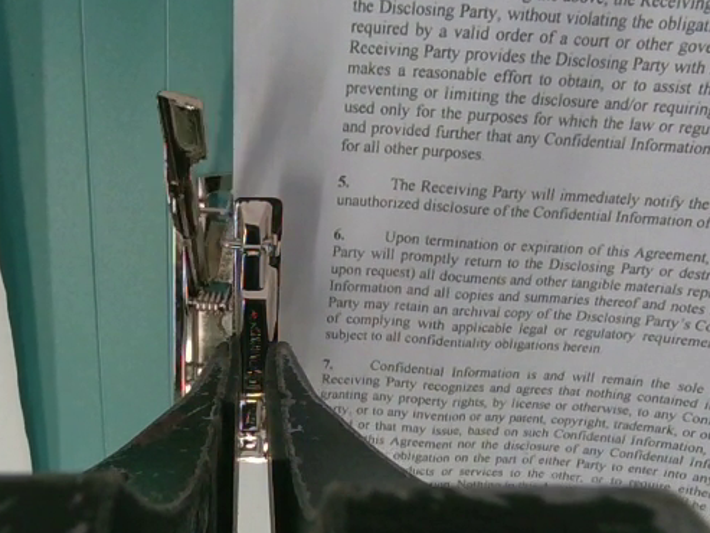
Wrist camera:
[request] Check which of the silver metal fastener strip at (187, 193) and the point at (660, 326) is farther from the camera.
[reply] the point at (660, 326)
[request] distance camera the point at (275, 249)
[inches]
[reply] 6 in
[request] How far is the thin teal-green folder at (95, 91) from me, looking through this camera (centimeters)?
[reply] 14 cm
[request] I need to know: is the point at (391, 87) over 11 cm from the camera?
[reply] yes
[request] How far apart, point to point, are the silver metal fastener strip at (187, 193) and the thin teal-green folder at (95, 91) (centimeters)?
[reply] 3 cm
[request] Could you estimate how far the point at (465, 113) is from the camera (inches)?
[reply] 6 in
